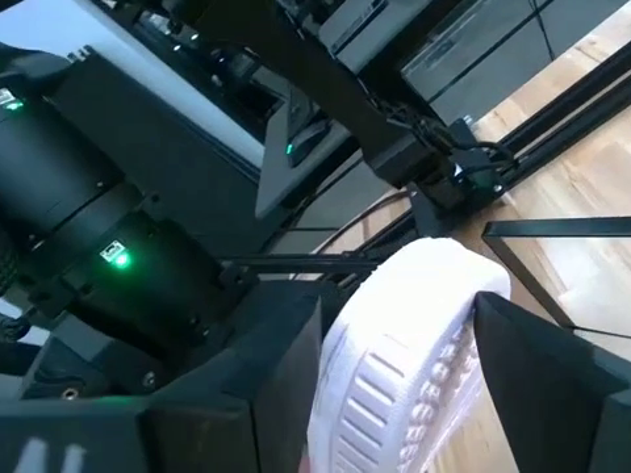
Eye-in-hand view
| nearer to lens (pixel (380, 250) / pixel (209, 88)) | Pixel (380, 250) |
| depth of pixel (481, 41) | 8.4 feet |
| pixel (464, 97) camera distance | 7.6 feet |
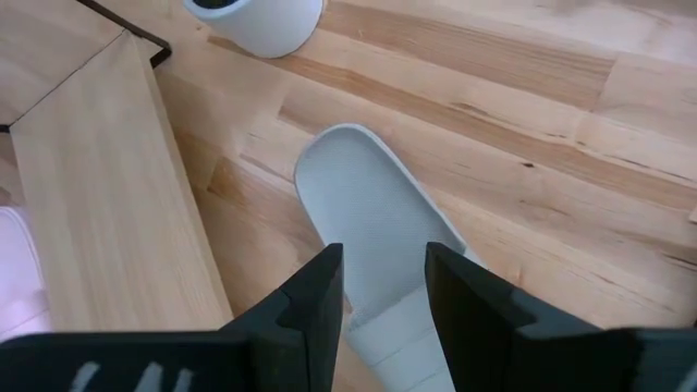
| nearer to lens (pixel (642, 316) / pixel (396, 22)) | Pixel (642, 316) |
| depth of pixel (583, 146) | 0.8 feet |
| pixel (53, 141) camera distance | 1.2 feet |
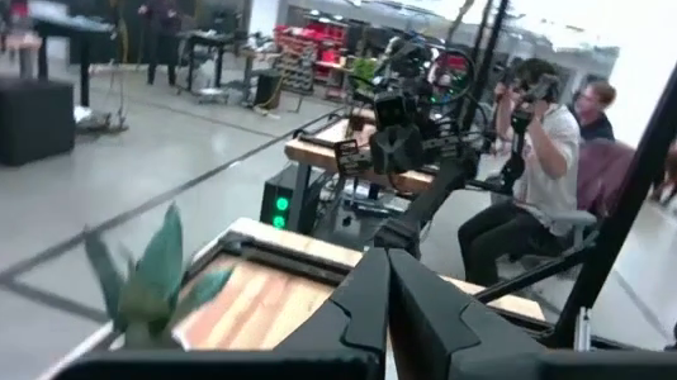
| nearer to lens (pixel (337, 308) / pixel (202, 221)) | Pixel (337, 308) |
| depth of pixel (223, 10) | 17.0 feet |
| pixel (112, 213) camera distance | 9.2 feet |
